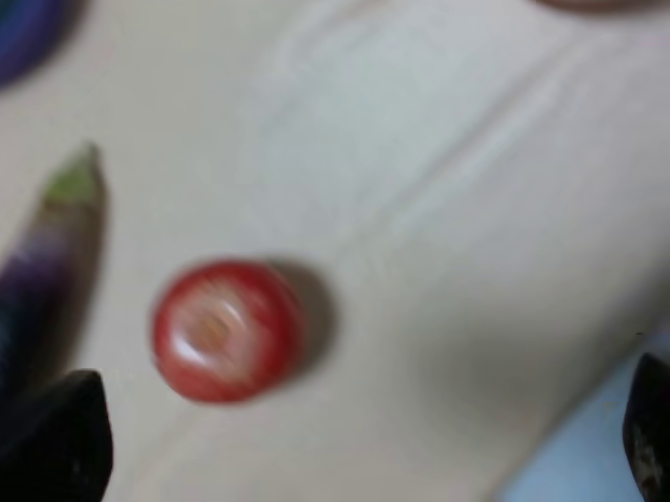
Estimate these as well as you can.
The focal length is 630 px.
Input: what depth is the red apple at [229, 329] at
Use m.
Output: 0.286 metres
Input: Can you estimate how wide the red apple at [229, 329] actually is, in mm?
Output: 71 millimetres
